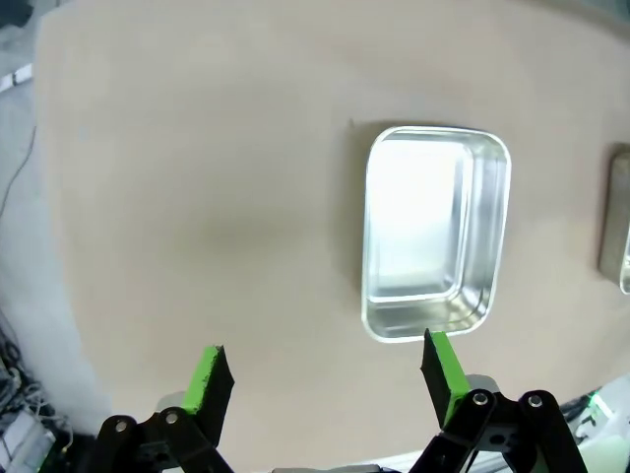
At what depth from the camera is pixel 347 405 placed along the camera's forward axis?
0.397m

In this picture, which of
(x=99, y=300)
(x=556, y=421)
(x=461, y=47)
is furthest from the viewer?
(x=99, y=300)

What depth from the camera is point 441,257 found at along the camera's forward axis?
0.351 m

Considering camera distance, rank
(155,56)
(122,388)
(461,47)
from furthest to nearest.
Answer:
(122,388), (461,47), (155,56)

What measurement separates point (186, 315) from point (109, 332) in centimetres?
9.9

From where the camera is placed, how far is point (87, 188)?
0.978 ft

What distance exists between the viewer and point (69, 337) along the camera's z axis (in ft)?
4.074

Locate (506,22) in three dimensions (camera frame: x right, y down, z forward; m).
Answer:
(0.201, -0.230, 0.286)

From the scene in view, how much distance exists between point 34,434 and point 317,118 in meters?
1.977

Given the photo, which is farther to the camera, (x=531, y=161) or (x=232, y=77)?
(x=531, y=161)

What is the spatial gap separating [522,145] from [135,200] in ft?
1.295

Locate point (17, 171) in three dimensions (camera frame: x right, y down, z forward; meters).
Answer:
(-1.170, -0.275, 1.036)

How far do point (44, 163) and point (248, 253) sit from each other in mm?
236

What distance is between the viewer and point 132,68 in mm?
272

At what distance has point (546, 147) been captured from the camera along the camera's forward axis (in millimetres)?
329

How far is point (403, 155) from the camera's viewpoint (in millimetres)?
318

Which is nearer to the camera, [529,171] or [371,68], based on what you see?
[371,68]

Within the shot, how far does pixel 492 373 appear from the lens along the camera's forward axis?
0.410 metres

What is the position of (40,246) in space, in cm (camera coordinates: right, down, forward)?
(-108.4, 2.0, 112.3)

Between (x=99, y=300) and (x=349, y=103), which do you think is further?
(x=99, y=300)

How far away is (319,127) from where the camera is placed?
0.305 m

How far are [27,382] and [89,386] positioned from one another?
439mm

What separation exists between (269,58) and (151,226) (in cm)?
18.8
